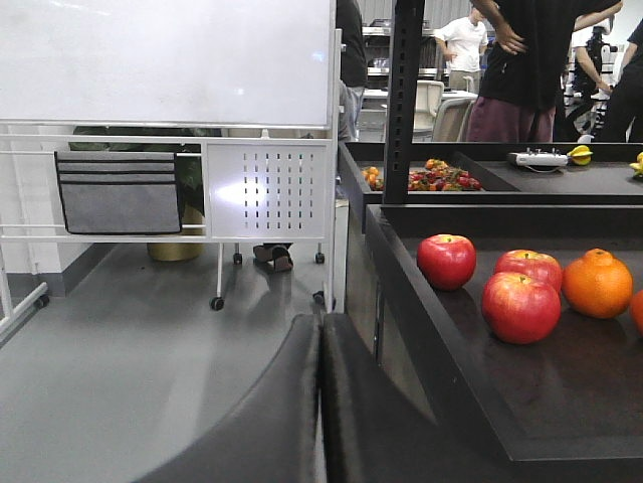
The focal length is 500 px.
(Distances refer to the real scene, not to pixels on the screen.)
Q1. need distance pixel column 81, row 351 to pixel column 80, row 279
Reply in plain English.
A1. A straight line from pixel column 81, row 351 to pixel column 80, row 279 would be 2.1 ft long.

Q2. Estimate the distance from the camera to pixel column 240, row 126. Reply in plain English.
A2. The distance between the lens and pixel column 240, row 126 is 5.5 ft.

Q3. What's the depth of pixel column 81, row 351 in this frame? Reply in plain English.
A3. Relative to the camera, pixel column 81, row 351 sits at a depth of 5.9 ft.

